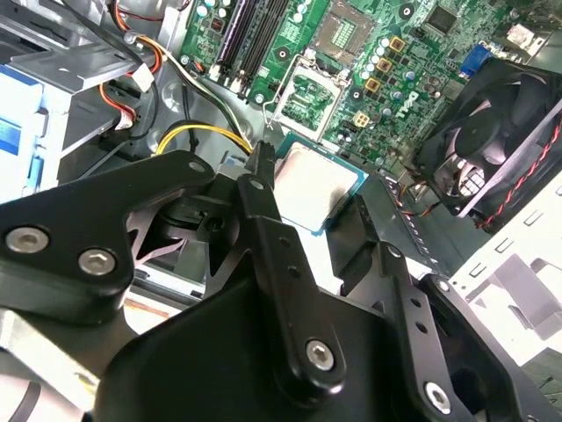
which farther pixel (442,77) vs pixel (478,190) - Pixel (442,77).
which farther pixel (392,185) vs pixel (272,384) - Pixel (392,185).
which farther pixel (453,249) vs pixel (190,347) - Pixel (453,249).
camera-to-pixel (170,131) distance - 28.3 centimetres.
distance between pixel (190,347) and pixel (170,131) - 24.9 centimetres.
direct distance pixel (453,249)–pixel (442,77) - 15.6 centimetres.
